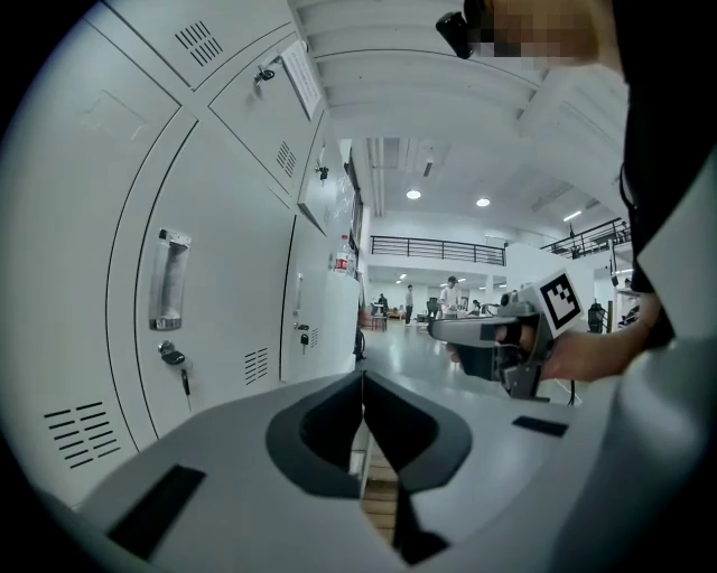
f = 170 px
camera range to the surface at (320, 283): 60.7 cm
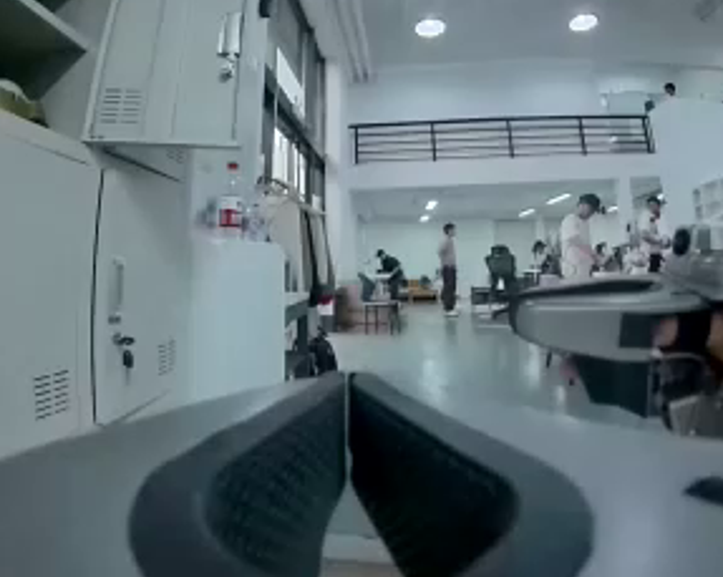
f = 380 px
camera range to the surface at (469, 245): 582.4 cm
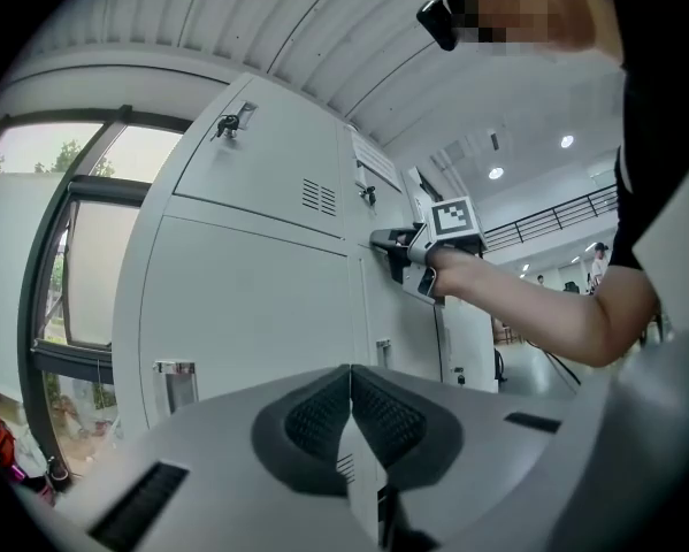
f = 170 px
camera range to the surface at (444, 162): 364.0 cm
